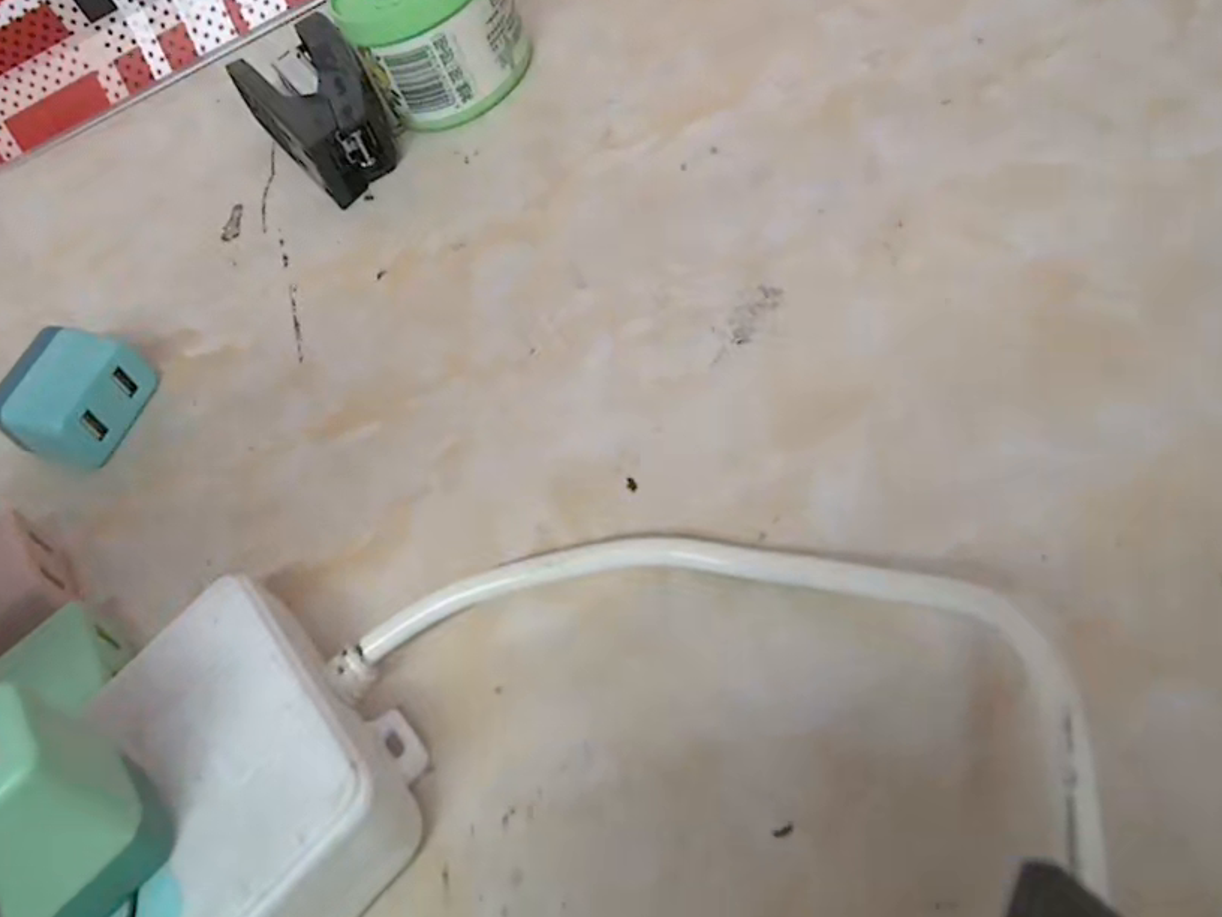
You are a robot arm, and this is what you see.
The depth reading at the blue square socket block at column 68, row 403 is 34.4 cm.
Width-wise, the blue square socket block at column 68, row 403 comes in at 4.8 cm.
